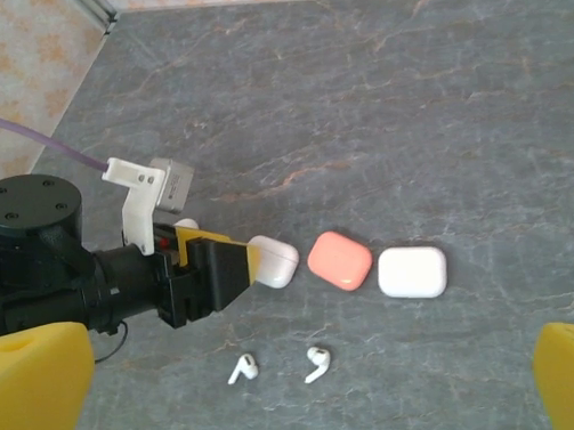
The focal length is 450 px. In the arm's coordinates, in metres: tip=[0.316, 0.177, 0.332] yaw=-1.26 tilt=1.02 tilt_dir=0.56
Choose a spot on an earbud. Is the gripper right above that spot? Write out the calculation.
Earbud: pixel (320, 356)
Going straight down, the gripper lands at: (461, 403)
Error right in the picture ≈ -0.113 m
Error up in the picture ≈ 0.040 m
Picture right, in the arm's axes = (cos(yaw), sin(yaw)) = (cos(-1.26), sin(-1.26)) = (0.306, -0.952)
Picture up, in the arm's axes = (-sin(yaw), cos(yaw)) = (0.952, 0.306)
Move = error right × picture right + error up × picture up = -0.113 × (0.306, -0.952) + 0.040 × (0.952, 0.306) = (0.004, 0.120) m
Target = tip + move = (0.316, 0.177) + (0.004, 0.120) = (0.320, 0.297) m
Length of the move = √(0.004² + 0.120²) = 0.120 m
Lined up (within 0.02 m)? 0.120 ≥ 0.02, so no
